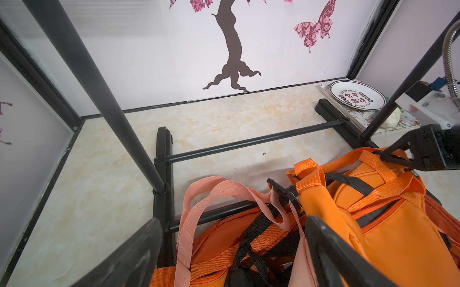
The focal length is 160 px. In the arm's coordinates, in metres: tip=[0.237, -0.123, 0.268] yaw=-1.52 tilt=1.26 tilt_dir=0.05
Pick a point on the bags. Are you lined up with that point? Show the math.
Bags: at (373, 223)
Going straight down, the gripper lands at: (231, 279)
Error right in the image: about 0.253 m
Error up in the image: about 0.070 m
Image right, in the arm's axes = (cos(yaw), sin(yaw)) = (cos(-1.52), sin(-1.52)) = (0.051, -0.999)
Image up, in the arm's axes = (-sin(yaw), cos(yaw)) = (0.999, 0.051)
Move = error right * image right + error up * image up = 0.253 * (0.051, -0.999) + 0.070 * (0.999, 0.051) = (0.083, -0.249) m
Target = tip + move = (0.237, -0.123) + (0.083, -0.249) = (0.320, -0.372) m
Length of the move = sqrt(0.083^2 + (-0.249)^2) = 0.262 m
Lined up (within 0.02 m)? 0.262 >= 0.02, so no
